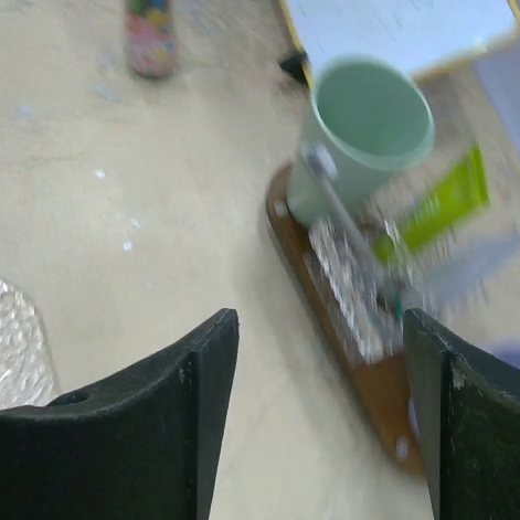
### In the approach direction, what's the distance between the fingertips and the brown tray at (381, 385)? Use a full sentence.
Ignoring sideways offset, the brown tray is ahead of the fingertips along the gripper's axis by 68 mm.

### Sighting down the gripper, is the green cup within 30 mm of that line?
no

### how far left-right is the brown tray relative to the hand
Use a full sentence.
The lateral shift required before the jaws line up with the brown tray is 48 mm to the right.

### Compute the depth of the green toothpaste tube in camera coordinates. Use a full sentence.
The camera is separated from the green toothpaste tube by 274 mm.

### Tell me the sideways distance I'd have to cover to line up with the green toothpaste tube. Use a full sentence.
Lining my fingers up with the green toothpaste tube takes a sideways move of 88 mm to the right.

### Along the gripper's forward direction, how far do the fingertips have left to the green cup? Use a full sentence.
The remaining forward travel before the fingers are even with the green cup is 222 mm.

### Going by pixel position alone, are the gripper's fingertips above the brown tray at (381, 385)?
Yes.

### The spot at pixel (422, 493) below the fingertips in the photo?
Yes.

